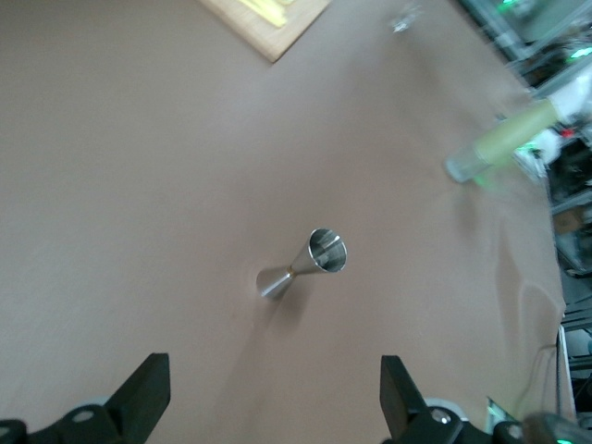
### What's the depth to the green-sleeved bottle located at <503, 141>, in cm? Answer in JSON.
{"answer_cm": 74.1}

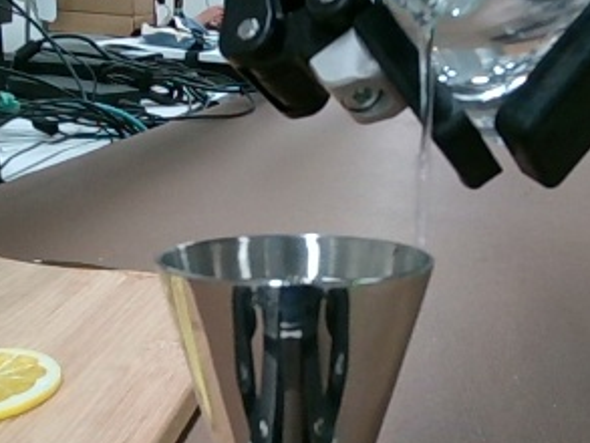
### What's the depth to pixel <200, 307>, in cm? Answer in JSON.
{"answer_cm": 12.0}

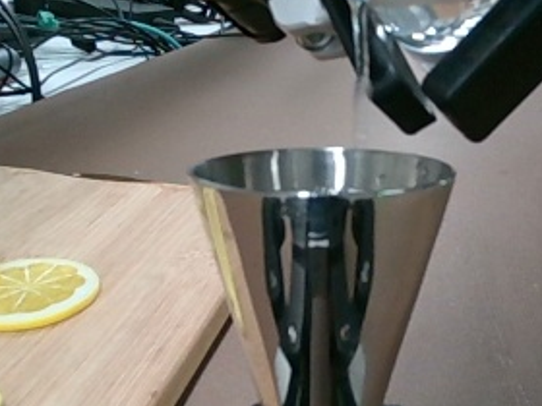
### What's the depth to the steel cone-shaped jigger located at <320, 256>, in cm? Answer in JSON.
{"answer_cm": 11.4}

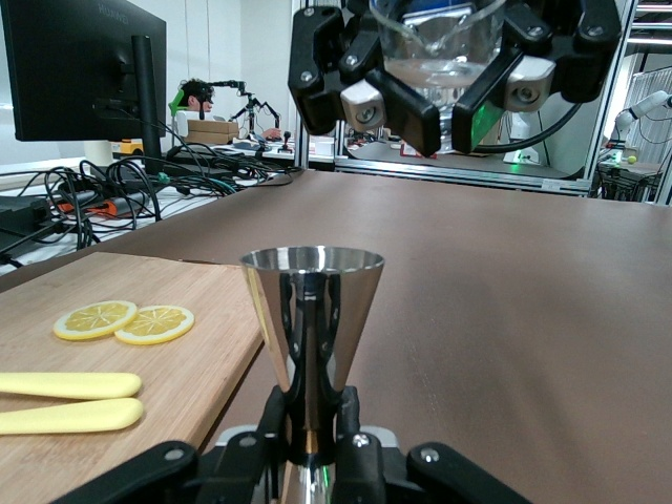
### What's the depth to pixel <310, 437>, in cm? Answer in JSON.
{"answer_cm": 13.3}

